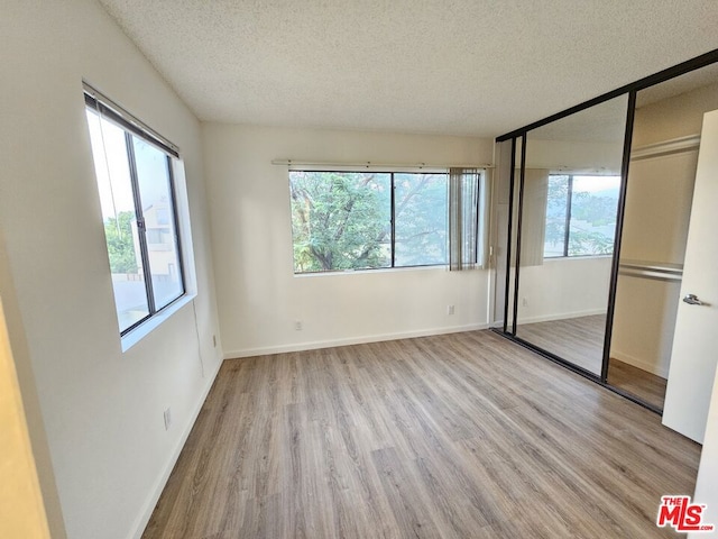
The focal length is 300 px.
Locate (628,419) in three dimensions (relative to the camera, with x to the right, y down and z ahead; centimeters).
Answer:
(193, 107, 216)

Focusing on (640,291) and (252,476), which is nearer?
(252,476)

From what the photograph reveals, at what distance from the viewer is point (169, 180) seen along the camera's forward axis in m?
2.36

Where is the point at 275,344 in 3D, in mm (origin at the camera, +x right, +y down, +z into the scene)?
(-943, 841, 3408)

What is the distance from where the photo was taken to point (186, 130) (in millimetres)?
2527

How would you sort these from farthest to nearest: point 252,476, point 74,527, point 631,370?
1. point 631,370
2. point 252,476
3. point 74,527

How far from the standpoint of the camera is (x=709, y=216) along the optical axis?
1848 millimetres

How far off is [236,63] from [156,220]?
3.80ft

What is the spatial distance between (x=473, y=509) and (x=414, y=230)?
9.07 ft

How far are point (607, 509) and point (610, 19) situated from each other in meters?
2.48

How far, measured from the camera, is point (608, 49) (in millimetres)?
1831

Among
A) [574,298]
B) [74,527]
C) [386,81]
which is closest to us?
[74,527]

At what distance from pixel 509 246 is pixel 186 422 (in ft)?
11.9

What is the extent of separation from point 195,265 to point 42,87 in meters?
1.67

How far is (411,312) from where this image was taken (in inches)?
149

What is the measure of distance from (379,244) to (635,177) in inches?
98.2

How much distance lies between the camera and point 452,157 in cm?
364

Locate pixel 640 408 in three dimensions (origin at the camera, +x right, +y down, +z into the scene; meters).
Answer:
(2.12, 1.05, 2.28)

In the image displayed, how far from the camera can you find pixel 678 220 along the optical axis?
2541mm

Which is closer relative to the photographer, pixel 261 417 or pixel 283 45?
pixel 283 45

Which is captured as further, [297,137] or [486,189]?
[486,189]

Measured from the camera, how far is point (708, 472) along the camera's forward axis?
1.23m

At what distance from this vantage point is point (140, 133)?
1.76 metres
